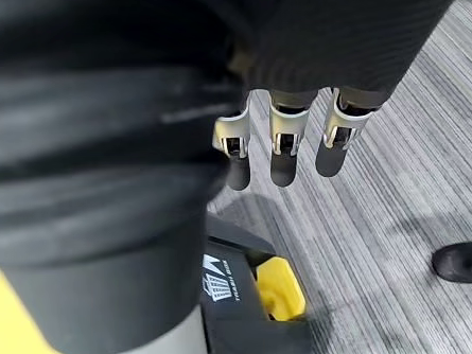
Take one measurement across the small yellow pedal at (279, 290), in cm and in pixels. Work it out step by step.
Actual span ≈ 11.9 cm
Edges: (266, 261), (292, 319)
Span in pixels = √((292 − 266)² + (319 − 261)²) = 64 px
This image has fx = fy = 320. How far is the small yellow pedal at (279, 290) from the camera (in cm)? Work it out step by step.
Distance from the camera = focal length × actual span / span in pixels = 320 × 11.9 / 64 = 59.5 cm
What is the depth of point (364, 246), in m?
0.609
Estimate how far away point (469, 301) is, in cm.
51.8
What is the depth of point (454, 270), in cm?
53.2
